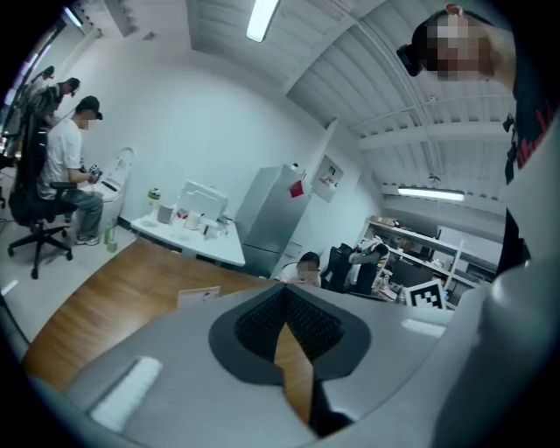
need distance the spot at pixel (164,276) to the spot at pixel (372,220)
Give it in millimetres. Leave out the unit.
3333
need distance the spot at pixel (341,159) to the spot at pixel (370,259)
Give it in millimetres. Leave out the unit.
1618
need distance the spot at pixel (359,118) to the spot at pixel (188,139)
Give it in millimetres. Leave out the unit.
2355
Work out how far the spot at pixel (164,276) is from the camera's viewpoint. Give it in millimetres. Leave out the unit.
330
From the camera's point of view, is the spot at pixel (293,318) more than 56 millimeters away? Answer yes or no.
Yes
